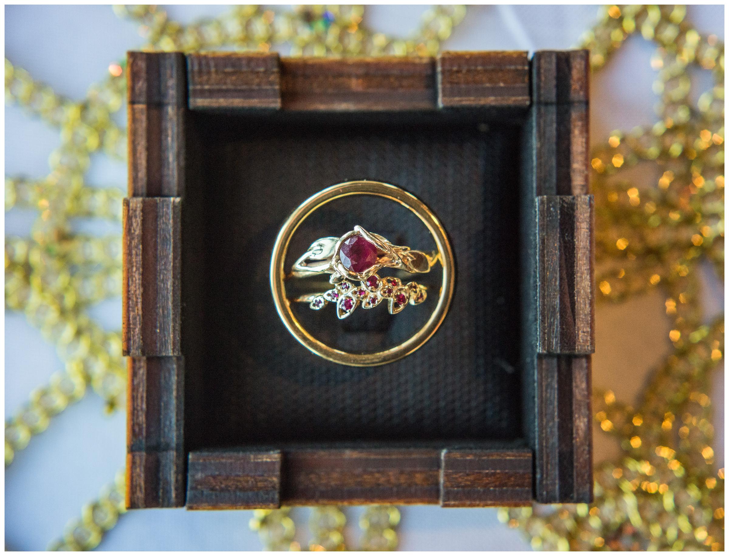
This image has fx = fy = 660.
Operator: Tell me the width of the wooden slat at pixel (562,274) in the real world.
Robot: 7 mm
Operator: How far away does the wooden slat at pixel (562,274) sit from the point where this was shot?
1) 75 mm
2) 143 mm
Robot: 1
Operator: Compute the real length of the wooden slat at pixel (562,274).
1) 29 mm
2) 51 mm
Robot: 2
